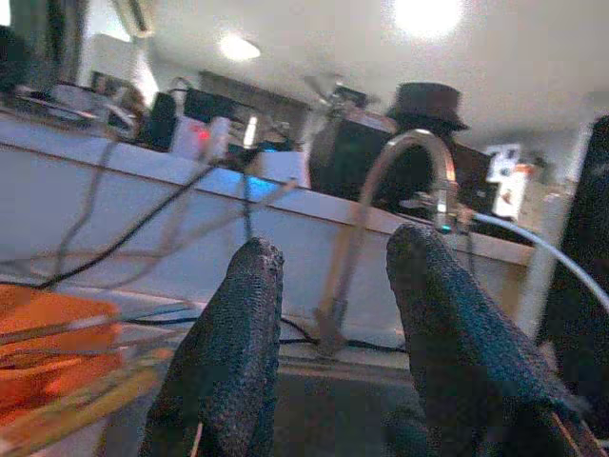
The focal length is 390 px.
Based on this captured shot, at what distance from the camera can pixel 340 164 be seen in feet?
2.161

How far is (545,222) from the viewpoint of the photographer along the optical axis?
0.579m

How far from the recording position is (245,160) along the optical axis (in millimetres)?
535

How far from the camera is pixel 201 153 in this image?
552 mm

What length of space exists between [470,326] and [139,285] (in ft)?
1.729

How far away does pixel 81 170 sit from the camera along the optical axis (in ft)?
1.574

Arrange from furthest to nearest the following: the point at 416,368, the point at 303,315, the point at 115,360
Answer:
the point at 303,315, the point at 115,360, the point at 416,368

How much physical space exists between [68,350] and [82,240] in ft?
0.599

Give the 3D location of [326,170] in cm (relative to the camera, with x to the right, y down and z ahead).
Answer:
(3.4, -10.5, 67.0)

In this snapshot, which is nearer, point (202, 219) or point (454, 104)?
point (202, 219)

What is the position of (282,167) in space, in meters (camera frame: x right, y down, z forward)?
(-0.034, -0.086, 0.521)

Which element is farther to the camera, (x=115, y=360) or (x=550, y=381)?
(x=115, y=360)

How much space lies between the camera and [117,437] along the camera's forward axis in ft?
1.015

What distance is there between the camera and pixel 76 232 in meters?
0.480

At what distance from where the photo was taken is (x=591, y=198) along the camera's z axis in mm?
517

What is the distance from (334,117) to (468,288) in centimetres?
73.1
